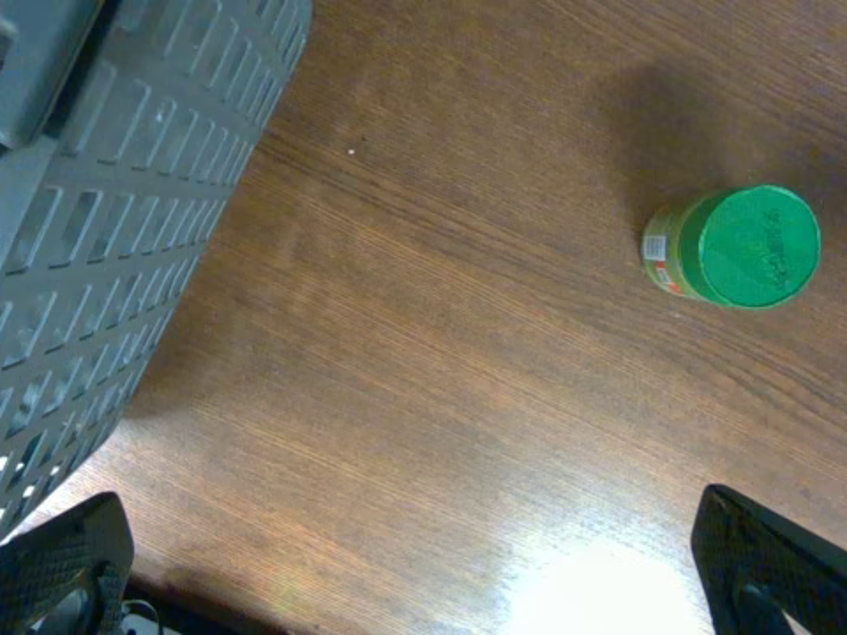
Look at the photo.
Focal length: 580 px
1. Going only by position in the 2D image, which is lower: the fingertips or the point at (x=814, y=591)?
In the 2D image, the point at (x=814, y=591) appears lower than the fingertips.
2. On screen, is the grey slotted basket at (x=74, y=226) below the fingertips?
No.
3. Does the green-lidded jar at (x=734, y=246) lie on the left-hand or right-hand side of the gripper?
Hmm, right.
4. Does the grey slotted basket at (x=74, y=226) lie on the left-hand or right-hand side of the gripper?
Hmm, left.
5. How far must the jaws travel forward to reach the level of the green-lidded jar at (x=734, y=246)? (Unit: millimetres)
About 220mm along the axis.
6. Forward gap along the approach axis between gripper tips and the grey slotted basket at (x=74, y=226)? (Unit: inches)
4.2in in the pointing direction.
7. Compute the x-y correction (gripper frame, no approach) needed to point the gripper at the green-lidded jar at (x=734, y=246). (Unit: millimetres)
You'd move 169mm right and 27mm down.
